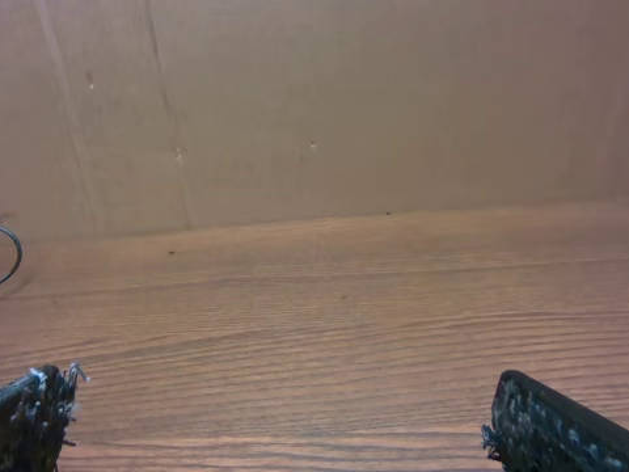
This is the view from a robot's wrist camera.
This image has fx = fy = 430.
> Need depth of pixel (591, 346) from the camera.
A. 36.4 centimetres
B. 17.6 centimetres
A
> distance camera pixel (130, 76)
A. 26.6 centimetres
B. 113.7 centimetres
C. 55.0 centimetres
C
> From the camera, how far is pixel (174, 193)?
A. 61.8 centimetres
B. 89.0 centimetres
A
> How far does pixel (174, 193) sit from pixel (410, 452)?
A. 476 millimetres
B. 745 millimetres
A
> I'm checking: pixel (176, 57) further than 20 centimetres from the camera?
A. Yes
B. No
A
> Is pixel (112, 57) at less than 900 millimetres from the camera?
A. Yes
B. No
A
